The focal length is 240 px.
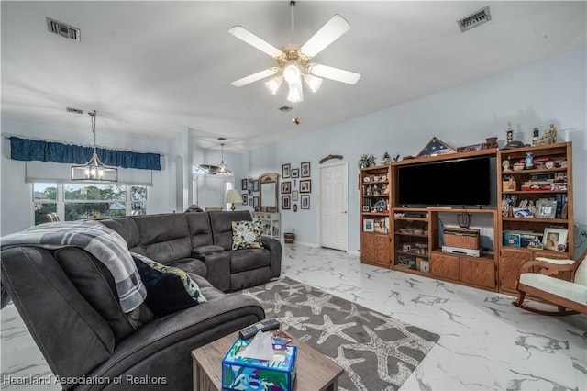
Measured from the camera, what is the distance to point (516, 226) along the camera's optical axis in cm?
297

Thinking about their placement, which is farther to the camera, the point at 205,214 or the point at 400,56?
the point at 205,214

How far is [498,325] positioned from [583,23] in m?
2.94

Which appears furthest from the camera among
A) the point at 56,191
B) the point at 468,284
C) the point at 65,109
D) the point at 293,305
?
the point at 56,191

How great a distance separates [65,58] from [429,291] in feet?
16.4

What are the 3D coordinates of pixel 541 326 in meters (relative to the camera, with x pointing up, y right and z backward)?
(-1.16, 2.20, -2.14)

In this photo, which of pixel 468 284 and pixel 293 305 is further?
pixel 468 284

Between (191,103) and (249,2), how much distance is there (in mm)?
2387

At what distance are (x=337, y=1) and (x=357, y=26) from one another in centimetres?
35

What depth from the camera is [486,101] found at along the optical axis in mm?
3252

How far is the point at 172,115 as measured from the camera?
4488 millimetres

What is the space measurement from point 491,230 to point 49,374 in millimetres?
4609

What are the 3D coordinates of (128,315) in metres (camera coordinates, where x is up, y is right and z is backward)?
(-0.54, -0.74, -1.09)

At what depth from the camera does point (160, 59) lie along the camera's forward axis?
2.73 metres

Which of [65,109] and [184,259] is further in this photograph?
[65,109]

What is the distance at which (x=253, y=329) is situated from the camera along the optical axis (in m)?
1.09

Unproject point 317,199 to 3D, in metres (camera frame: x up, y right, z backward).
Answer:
(-0.10, 0.56, -5.60)

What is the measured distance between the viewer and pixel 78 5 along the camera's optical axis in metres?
1.98

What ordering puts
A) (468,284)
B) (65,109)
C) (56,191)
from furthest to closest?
(56,191)
(65,109)
(468,284)

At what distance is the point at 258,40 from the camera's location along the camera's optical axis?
71.0 inches

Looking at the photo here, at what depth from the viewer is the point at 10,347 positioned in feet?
6.25

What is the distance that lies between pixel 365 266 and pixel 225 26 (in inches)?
149

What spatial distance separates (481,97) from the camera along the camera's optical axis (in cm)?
329
